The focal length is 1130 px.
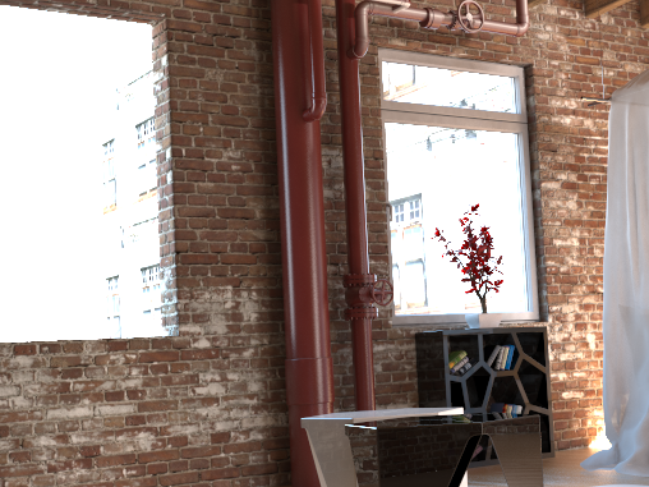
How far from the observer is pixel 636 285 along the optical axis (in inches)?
238

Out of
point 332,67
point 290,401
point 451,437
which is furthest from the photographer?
point 332,67

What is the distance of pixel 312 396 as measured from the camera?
6.29 meters

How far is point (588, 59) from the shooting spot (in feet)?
26.6

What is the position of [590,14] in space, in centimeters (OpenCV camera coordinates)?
(193, -166, 809)

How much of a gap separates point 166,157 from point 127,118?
30.8 metres

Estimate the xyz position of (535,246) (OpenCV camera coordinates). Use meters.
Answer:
(1.47, 0.02, 7.76)

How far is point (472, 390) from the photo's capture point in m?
7.04

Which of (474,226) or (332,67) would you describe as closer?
(332,67)

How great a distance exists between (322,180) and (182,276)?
97cm

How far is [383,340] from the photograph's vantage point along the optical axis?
6937 millimetres

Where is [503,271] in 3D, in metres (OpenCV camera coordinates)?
(1.23, 0.19, 7.60)

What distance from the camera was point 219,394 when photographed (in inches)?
250

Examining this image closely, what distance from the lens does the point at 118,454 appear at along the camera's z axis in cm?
602

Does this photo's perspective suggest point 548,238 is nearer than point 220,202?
No

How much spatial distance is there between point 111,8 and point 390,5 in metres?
1.62

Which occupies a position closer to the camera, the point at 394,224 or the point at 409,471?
the point at 409,471

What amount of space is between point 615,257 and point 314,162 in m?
1.78

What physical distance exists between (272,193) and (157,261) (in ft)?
91.9

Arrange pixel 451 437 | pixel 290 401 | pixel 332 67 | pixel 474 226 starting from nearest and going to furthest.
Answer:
pixel 451 437 < pixel 290 401 < pixel 332 67 < pixel 474 226

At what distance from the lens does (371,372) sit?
6568mm

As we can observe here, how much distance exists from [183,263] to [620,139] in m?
2.53

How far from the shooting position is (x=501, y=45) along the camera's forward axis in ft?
25.2
